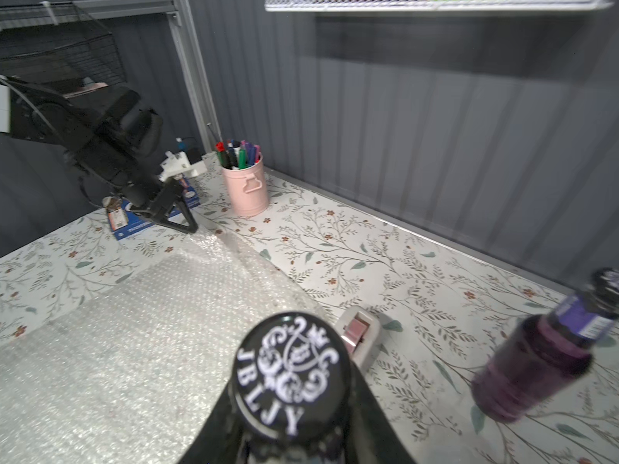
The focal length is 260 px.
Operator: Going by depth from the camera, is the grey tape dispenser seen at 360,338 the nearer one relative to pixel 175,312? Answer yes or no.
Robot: Yes
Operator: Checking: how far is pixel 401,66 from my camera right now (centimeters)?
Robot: 43.2 centimeters
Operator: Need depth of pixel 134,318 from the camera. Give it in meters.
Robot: 0.424 meters
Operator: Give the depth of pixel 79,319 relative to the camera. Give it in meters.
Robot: 0.424 meters
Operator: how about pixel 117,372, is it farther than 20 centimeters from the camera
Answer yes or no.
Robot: Yes
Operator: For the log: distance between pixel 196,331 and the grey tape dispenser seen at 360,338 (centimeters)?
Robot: 25.1 centimeters
